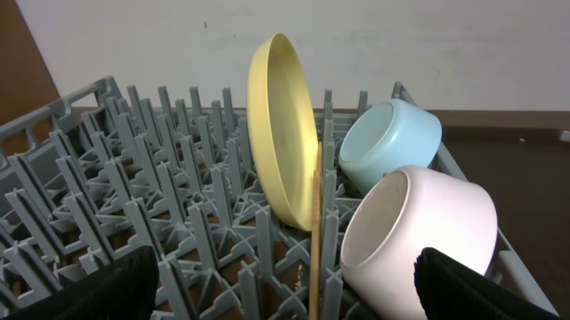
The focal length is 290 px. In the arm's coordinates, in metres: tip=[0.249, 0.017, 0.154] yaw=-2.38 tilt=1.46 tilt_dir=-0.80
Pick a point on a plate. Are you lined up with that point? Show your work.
Plate: pixel (280, 133)
Going straight down, the gripper lands: below the picture
Error right in the picture ≈ -0.008 m
Error up in the picture ≈ 0.211 m
Picture right, in the arm's axes = (cos(yaw), sin(yaw)) = (cos(-2.38), sin(-2.38)) = (-0.724, -0.690)
Picture up, in the arm's axes = (-sin(yaw), cos(yaw)) = (0.690, -0.724)
Move = error right × picture right + error up × picture up = -0.008 × (-0.724, -0.690) + 0.211 × (0.690, -0.724) = (0.151, -0.147) m
New position = tip + move = (0.249, 0.017) + (0.151, -0.147) = (0.400, -0.130) m
Distance to move = √(0.151² + (-0.147)²) = 0.211 m
Lined up (within 0.02 m)? 0.211 ≥ 0.02, so no
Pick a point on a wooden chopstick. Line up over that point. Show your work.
Wooden chopstick: pixel (313, 240)
Going straight down, the gripper lands: below the picture
Error right in the picture ≈ 0.021 m
Error up in the picture ≈ 0.109 m
Picture right, in the arm's axes = (cos(yaw), sin(yaw)) = (cos(-2.38), sin(-2.38)) = (-0.724, -0.690)
Picture up, in the arm's axes = (-sin(yaw), cos(yaw)) = (0.690, -0.724)
Move = error right × picture right + error up × picture up = 0.021 × (-0.724, -0.690) + 0.109 × (0.690, -0.724) = (0.060, -0.093) m
New position = tip + move = (0.249, 0.017) + (0.060, -0.093) = (0.309, -0.076) m
Distance to move = √(0.060² + (-0.093)²) = 0.111 m
Lined up before the move (within 0.02 m)? 0.111 ≥ 0.02, so no
